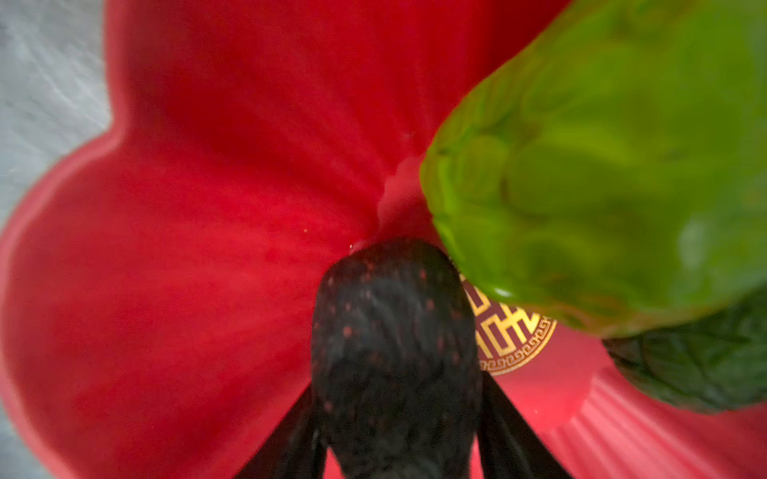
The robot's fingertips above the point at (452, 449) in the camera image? Yes.
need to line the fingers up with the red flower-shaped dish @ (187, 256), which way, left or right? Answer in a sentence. It's left for the red flower-shaped dish @ (187, 256).
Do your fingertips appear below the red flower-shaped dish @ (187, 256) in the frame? Yes.
